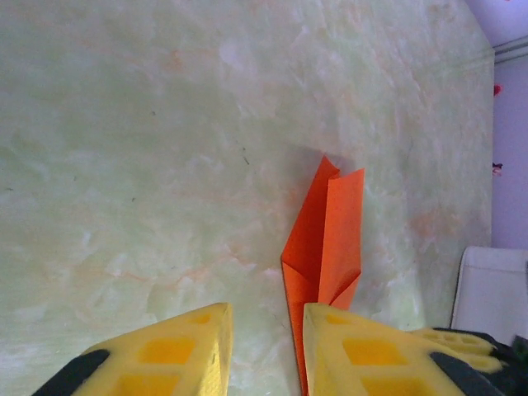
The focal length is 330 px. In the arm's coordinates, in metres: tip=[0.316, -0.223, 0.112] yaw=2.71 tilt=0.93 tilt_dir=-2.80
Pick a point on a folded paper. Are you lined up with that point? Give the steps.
Folded paper: at (326, 239)
Where the gripper would land if lowered vertically: (136, 266)
Error right in the picture: about 0.142 m
Error up in the picture: about 0.012 m
Picture right, in the arm's axes = (cos(yaw), sin(yaw)) = (cos(2.71), sin(2.71)) = (-0.908, 0.418)
Picture up, in the arm's axes = (-sin(yaw), cos(yaw)) = (-0.418, -0.908)
Move = error right * picture right + error up * picture up = 0.142 * (-0.908, 0.418) + 0.012 * (-0.418, -0.908) = (-0.134, 0.048) m
Goal = tip + move = (0.316, -0.223) + (-0.134, 0.048) = (0.182, -0.175) m
Distance to move = sqrt((-0.134)^2 + 0.048^2) = 0.142 m
Lined up (within 0.02 m)? 0.142 >= 0.02, so no
